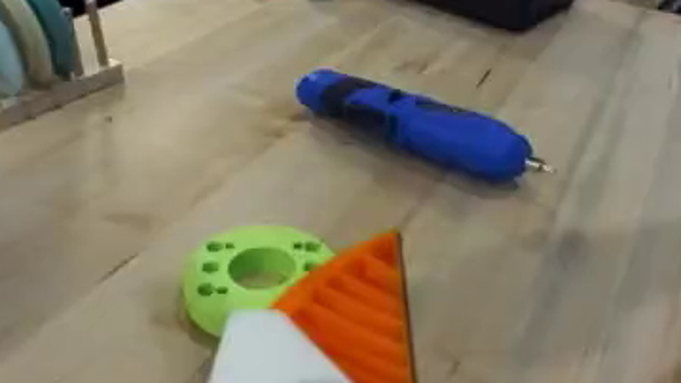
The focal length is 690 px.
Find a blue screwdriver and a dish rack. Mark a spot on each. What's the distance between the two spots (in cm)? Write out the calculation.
Blue screwdriver: at (460, 139), depth ~ 51.5 cm
Dish rack: at (4, 112), depth ~ 53.5 cm
Gap in the image plane ~ 35.2 cm
Depth gap = 53.5 - 51.5 = 2.0 cm
Straight-line distance = sqrt(gap in the image plane**2 + depth gap**2) = sqrt(35.2**2 + 2.0**2) = 35.3 cm
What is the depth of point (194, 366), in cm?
36.3
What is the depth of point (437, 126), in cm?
52.3
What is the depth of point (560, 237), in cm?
48.3
